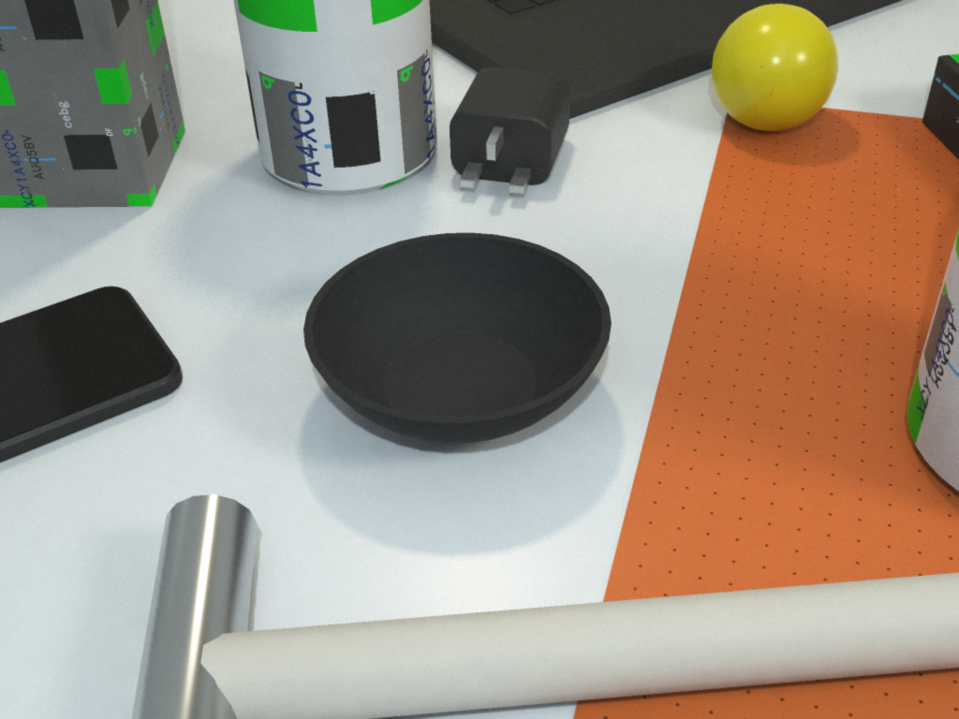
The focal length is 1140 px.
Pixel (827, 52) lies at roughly 0.505 meters from the camera.
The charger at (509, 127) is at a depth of 0.492 meters.
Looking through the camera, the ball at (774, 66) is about 0.500 meters away.
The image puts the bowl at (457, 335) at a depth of 0.422 meters.
